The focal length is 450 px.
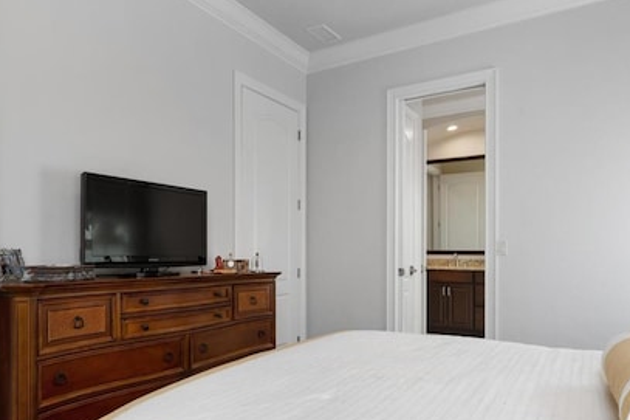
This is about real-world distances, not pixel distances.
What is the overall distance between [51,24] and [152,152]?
31.9 inches

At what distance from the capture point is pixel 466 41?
357cm

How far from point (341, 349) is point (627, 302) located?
7.37 ft

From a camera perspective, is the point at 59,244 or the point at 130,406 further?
the point at 59,244

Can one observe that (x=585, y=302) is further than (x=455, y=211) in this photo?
No

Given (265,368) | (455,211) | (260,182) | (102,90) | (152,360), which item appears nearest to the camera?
(265,368)

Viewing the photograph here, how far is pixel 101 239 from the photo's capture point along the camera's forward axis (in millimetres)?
2427

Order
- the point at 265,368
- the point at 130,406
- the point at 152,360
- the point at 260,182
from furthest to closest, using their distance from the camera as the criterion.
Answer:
the point at 260,182 > the point at 152,360 > the point at 265,368 > the point at 130,406

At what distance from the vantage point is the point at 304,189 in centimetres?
422

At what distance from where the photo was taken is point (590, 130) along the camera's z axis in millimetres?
3015

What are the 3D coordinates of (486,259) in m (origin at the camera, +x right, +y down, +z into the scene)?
(1.31, 0.38, 3.30)

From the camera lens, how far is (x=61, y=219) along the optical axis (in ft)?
8.04

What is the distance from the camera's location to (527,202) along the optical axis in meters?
3.19

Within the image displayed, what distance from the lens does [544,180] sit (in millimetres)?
3139

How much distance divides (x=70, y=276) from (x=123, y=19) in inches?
63.6

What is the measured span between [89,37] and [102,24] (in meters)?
0.14

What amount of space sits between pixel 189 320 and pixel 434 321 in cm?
389

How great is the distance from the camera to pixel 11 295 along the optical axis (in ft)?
6.03

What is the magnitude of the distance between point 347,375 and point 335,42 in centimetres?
341

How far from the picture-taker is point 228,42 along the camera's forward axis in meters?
3.59

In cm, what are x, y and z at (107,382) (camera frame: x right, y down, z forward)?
(-95, 80, 209)

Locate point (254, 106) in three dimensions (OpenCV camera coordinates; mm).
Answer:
(-471, -819, 3769)

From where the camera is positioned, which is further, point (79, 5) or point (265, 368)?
point (79, 5)
